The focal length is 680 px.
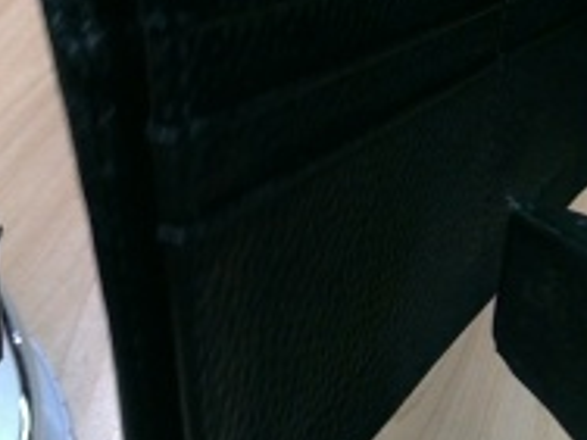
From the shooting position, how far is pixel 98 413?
24.2 centimetres

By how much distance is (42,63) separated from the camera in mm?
336

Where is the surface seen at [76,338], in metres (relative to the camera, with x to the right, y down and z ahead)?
(-0.085, 0.047, 0.257)

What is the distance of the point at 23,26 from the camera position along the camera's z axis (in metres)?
0.350

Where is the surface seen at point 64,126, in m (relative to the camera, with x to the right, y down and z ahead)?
(-0.111, -0.046, 0.316)

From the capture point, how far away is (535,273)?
0.097 meters

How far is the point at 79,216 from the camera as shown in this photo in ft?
0.947

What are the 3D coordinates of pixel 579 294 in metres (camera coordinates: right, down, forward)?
(0.034, 0.009, 0.089)

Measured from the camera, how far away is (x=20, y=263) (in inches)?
10.61

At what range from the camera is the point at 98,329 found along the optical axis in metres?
0.261

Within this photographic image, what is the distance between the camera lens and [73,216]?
0.288 m

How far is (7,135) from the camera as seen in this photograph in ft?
1.005
